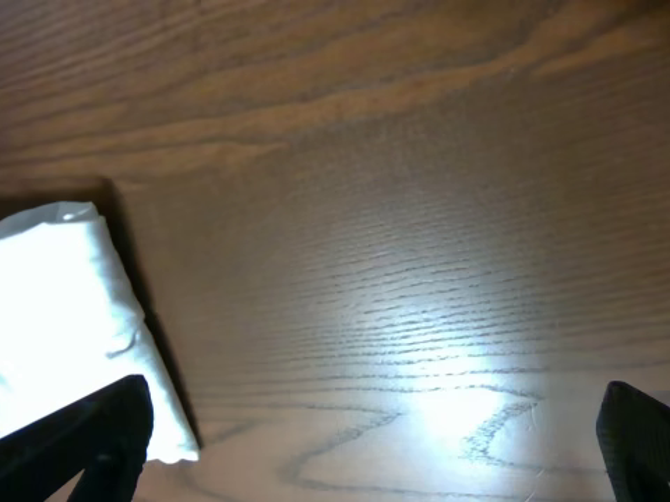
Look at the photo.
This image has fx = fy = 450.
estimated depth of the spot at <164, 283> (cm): 33
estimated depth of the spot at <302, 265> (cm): 29
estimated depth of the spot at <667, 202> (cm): 21
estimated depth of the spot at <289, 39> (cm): 25
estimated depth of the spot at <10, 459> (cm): 7
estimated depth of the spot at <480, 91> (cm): 23
